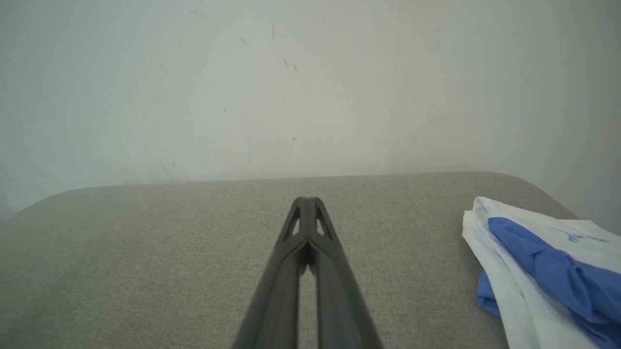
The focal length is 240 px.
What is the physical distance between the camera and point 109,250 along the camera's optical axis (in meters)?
0.309

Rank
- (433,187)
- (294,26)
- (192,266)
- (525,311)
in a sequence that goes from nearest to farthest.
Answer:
(525,311) < (192,266) < (433,187) < (294,26)

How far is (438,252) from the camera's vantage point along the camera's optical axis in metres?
0.256

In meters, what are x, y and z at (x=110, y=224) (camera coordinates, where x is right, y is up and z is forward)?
(-0.314, -0.080, 0.370)

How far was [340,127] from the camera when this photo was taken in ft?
1.750

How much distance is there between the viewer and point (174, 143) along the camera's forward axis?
611mm

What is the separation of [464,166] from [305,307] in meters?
0.498

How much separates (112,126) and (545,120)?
3.293 feet

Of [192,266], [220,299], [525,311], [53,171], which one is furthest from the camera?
[53,171]

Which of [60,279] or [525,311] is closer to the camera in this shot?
[525,311]

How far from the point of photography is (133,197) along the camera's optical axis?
1.512 ft

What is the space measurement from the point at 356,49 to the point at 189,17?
33.8 cm

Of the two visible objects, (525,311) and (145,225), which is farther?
(145,225)

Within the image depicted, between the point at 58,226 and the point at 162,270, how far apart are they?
28.9cm

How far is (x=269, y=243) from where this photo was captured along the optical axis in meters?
0.289

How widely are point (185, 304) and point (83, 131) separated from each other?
67.6cm

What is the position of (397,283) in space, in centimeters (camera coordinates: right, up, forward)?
(8.5, -10.6, 22.8)

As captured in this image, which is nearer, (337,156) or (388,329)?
(388,329)

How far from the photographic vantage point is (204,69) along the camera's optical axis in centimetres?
51.3

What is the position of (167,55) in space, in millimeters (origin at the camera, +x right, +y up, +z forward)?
(-305, 255, 508)

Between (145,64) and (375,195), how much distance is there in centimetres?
56.3

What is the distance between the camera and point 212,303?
0.228 meters

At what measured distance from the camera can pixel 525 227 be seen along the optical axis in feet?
0.776
